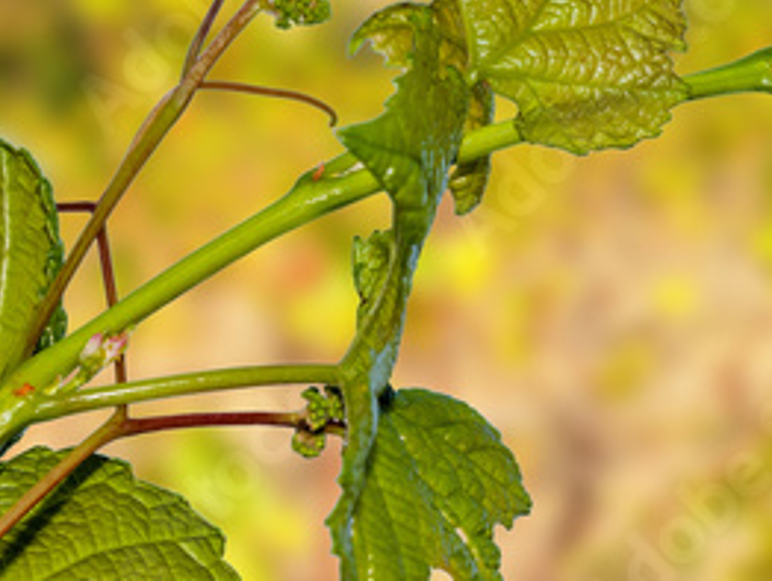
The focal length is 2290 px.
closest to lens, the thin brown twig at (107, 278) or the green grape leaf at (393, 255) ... the green grape leaf
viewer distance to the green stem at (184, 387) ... 12.1 inches
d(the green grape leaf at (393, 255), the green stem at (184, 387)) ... 1.5 inches
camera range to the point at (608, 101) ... 12.8 inches
